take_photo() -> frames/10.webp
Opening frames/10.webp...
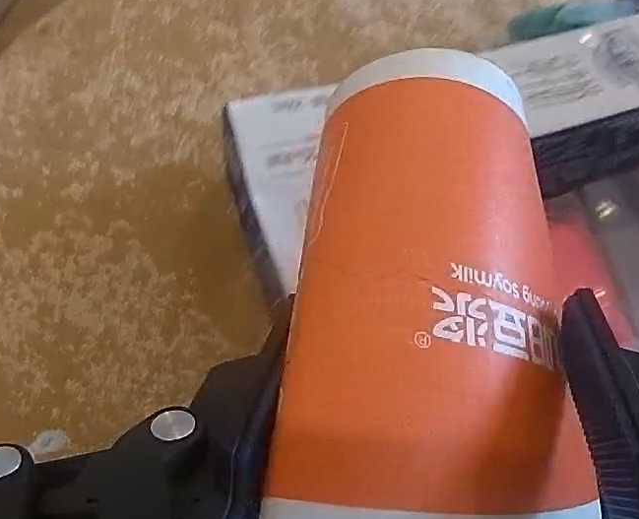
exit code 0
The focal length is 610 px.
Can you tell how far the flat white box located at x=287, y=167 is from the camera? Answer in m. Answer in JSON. {"estimate_m": 0.192}
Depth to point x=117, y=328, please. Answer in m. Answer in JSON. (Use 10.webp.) {"estimate_m": 0.188}
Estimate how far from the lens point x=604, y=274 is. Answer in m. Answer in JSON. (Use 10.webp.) {"estimate_m": 0.204}
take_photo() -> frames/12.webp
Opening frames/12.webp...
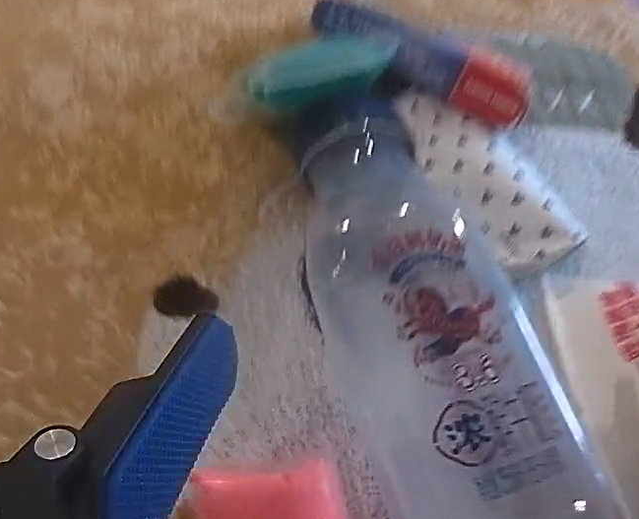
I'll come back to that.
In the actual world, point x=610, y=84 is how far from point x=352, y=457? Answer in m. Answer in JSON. {"estimate_m": 0.225}
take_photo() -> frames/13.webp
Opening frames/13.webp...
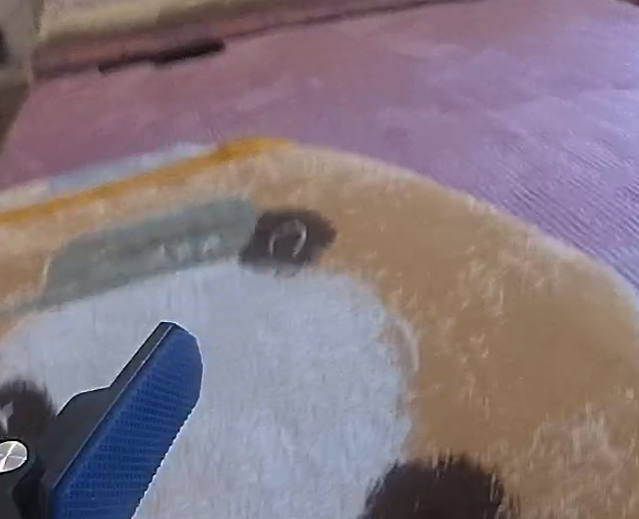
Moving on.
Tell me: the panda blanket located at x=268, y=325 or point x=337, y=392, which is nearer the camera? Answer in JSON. {"estimate": "point x=337, y=392"}
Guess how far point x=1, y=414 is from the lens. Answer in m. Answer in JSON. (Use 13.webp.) {"estimate_m": 0.263}
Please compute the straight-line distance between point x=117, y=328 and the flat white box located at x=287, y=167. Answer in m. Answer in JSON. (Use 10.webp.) {"estimate_m": 0.076}
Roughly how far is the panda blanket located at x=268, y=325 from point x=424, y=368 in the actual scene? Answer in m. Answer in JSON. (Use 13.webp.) {"estimate_m": 0.080}
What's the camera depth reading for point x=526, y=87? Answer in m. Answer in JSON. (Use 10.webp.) {"estimate_m": 0.204}
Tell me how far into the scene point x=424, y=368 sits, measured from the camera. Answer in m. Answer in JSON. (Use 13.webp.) {"estimate_m": 0.257}
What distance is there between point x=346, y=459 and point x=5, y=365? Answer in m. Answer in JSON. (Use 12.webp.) {"estimate_m": 0.111}
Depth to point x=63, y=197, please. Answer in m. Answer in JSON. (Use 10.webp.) {"estimate_m": 0.209}
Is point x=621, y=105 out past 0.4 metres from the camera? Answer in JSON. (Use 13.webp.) {"estimate": true}
